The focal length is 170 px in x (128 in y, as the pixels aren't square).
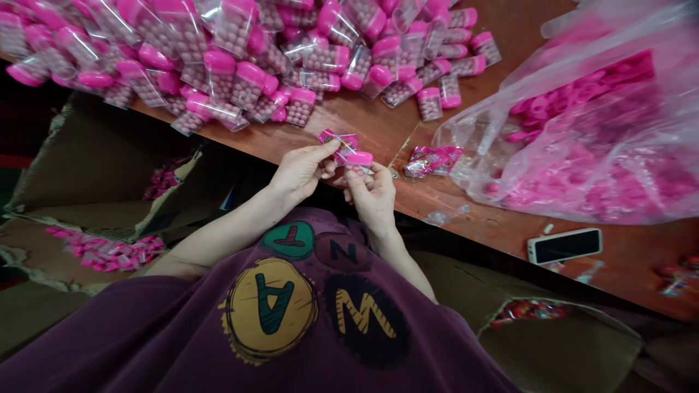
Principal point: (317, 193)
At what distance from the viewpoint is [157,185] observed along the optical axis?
0.66 metres

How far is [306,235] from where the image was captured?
254 millimetres

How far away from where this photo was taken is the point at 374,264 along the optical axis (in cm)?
25.2

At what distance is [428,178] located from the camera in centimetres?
35.2

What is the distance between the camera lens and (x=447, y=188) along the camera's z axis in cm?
35.7

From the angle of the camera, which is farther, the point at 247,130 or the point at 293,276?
the point at 247,130

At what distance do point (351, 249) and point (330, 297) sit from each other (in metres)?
0.11

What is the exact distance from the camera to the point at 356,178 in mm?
253

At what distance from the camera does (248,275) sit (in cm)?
15.9

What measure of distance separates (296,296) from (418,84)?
0.46 metres

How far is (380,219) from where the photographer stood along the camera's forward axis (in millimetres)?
243

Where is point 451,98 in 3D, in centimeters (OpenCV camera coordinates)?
(25.1, -23.6, 32.3)

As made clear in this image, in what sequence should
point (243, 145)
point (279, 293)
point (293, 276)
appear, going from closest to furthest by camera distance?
point (279, 293)
point (293, 276)
point (243, 145)

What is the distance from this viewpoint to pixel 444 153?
0.999 feet

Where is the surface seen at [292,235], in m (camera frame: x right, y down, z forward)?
(-0.034, 0.077, 0.236)

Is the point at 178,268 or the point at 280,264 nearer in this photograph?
the point at 280,264

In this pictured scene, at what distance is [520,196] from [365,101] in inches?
15.53

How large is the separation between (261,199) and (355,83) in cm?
29.6

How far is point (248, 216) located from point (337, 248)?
14.8cm

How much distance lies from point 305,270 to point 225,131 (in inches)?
12.65

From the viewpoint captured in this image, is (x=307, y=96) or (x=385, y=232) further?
(x=307, y=96)

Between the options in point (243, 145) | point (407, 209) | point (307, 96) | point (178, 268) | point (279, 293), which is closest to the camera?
point (279, 293)

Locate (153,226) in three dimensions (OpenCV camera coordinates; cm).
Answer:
(-39.4, 10.5, 41.4)
